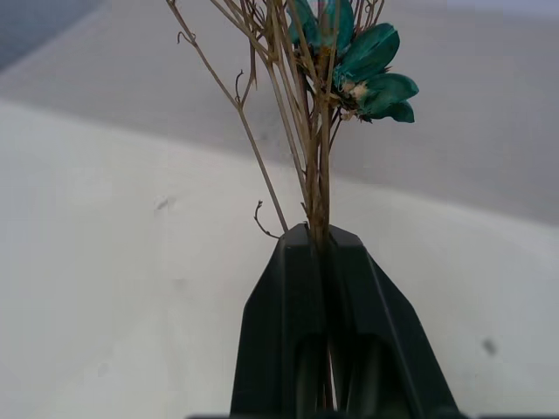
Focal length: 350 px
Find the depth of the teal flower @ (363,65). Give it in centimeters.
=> 10.2
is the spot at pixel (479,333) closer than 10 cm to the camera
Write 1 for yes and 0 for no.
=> 0
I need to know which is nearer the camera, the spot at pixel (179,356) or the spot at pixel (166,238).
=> spot at pixel (179,356)
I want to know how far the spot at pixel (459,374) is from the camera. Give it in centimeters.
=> 20.0
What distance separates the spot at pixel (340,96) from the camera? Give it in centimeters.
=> 10.4
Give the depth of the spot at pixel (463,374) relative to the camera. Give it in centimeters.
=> 20.1
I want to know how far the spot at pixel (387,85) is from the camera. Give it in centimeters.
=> 10.2
